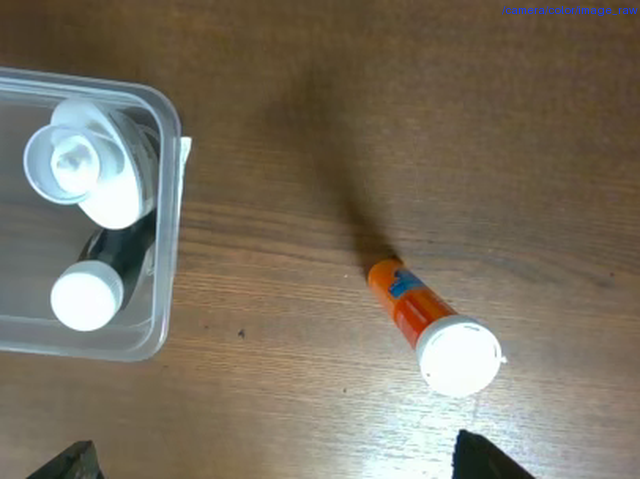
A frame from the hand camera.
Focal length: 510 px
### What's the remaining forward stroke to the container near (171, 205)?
16.2cm

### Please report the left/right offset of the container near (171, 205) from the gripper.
Left: 4.2cm

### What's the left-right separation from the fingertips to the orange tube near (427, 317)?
Right: 7.9cm

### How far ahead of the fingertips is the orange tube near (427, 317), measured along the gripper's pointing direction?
14.0cm

